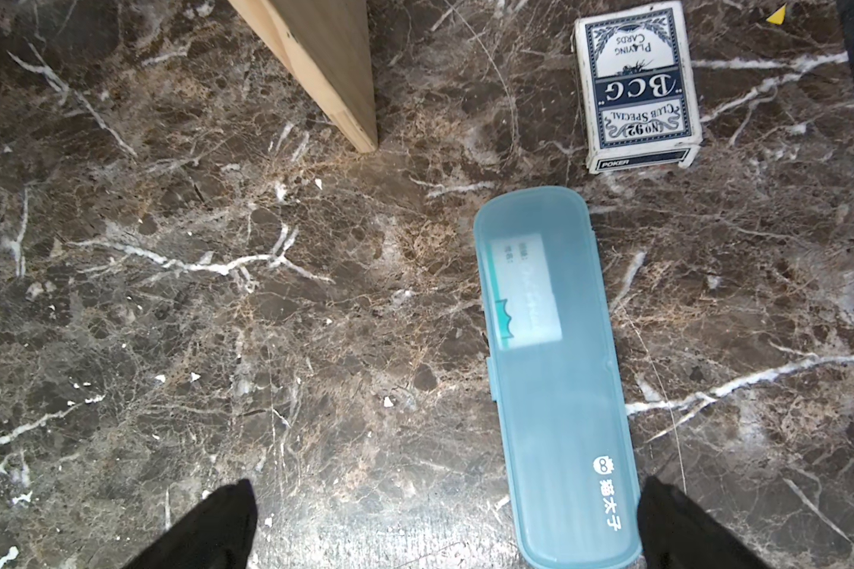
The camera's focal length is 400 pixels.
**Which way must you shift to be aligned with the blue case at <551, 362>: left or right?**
right

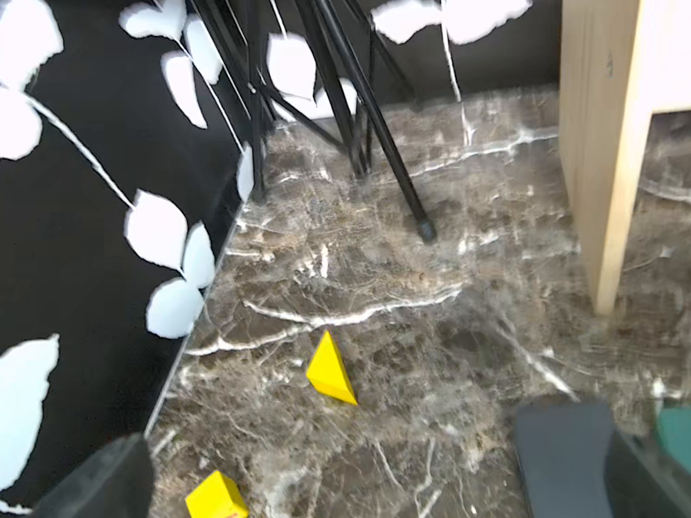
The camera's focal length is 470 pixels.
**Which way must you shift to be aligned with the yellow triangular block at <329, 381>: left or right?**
left

